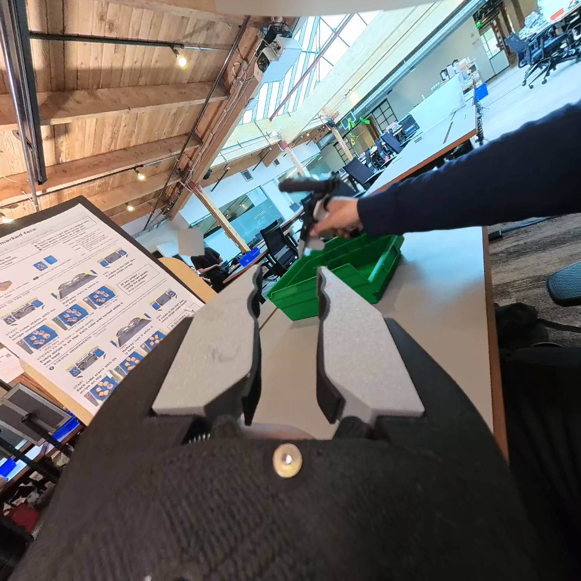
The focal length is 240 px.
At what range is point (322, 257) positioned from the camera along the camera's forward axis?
0.715m

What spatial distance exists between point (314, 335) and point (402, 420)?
18.07 inches

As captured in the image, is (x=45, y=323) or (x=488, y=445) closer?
(x=488, y=445)

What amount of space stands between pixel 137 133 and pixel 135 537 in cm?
545.2

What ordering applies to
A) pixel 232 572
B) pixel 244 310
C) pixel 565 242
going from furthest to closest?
pixel 565 242
pixel 244 310
pixel 232 572

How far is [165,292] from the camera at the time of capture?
56.5 cm

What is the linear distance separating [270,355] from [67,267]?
46.9cm

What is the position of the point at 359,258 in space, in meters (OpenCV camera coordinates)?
(0.183, -0.085, 0.647)

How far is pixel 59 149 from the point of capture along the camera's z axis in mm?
3296

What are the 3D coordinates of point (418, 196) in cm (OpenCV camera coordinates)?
(19.9, -14.7, 38.0)

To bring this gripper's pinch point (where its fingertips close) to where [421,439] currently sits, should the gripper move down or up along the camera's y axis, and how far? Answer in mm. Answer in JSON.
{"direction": "down", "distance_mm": 49}

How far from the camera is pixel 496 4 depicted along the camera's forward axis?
456.0 centimetres

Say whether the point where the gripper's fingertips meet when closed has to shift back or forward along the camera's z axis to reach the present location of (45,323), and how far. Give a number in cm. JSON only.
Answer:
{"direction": "forward", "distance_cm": 29.8}

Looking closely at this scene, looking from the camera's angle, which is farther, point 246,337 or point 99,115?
point 99,115

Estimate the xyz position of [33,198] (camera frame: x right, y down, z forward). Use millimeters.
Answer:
(-3215, -1150, 3052)

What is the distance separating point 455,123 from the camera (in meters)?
1.936

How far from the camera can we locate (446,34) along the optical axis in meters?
4.872

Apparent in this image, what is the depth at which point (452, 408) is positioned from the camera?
0.208ft

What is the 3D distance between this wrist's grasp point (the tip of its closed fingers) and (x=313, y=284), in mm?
357

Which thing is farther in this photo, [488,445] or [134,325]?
[134,325]

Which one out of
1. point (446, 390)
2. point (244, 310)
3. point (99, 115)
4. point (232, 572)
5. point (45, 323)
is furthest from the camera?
point (99, 115)

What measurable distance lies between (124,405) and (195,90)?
5277 millimetres

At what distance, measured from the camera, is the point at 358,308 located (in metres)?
0.099

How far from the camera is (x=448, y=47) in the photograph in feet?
16.327

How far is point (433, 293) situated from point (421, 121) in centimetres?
361.7

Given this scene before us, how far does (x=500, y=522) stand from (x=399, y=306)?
39.3cm

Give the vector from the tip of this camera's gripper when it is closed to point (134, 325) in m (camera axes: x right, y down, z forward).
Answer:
(-0.326, 0.088, 0.357)
